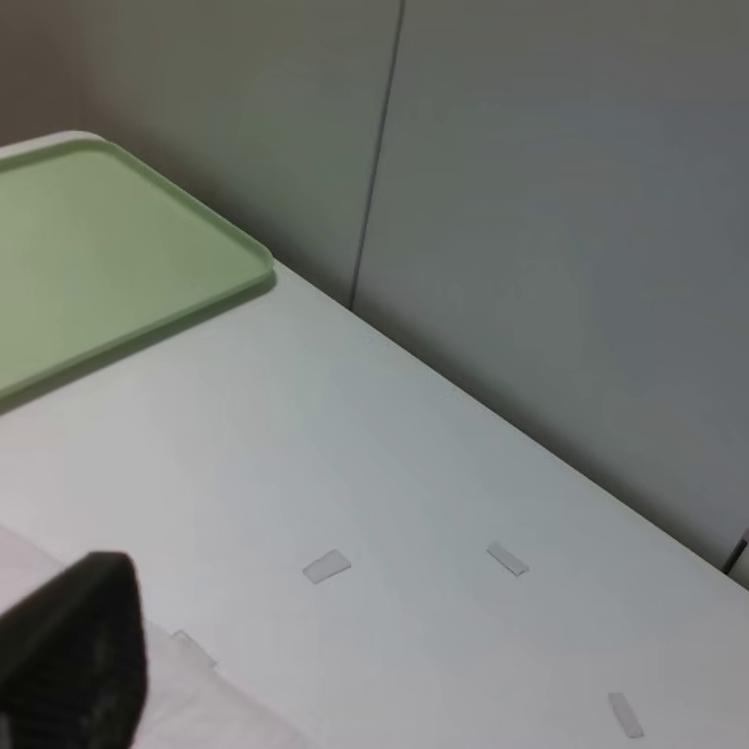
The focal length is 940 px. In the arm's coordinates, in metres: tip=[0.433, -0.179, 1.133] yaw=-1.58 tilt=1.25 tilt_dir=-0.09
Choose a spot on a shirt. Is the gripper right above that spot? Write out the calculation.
Shirt: at (216, 720)
Where the gripper would land: below the picture
Gap right in the picture: about -0.047 m
Gap up in the picture: about 0.183 m
Picture right, in the arm's axes = (cos(yaw), sin(yaw)) = (cos(-1.58), sin(-1.58)) = (-0.009, -1.000)
Picture up, in the arm's axes = (-sin(yaw), cos(yaw)) = (1.000, -0.009)
Move = gap right * picture right + gap up * picture up = -0.047 * (-0.009, -1.000) + 0.183 * (1.000, -0.009) = (0.183, 0.045) m
Target = tip + move = (0.433, -0.179) + (0.183, 0.045) = (0.616, -0.134) m
Length of the move = sqrt(0.183^2 + 0.045^2) = 0.188 m
Lined up (within 0.02 m)? 0.188 >= 0.02, so no
